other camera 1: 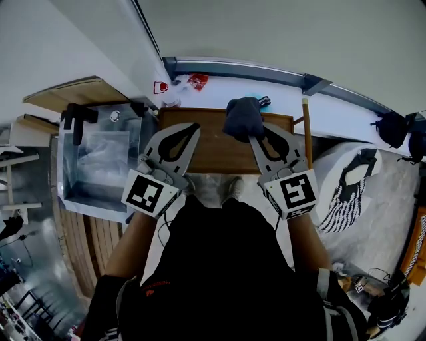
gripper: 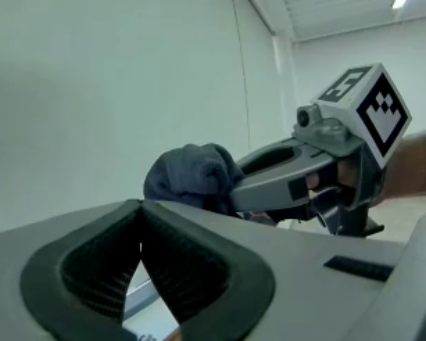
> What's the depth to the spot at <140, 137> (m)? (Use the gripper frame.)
Estimated at 0.626 m.
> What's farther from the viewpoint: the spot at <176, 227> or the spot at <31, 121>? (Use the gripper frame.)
The spot at <31, 121> is the farther one.
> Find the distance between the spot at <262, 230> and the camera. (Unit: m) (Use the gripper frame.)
It's 0.096 m away.
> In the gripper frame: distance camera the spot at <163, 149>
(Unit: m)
It's about 0.729 m away.
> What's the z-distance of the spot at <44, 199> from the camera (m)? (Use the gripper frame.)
The spot at <44, 199> sits about 0.382 m away.
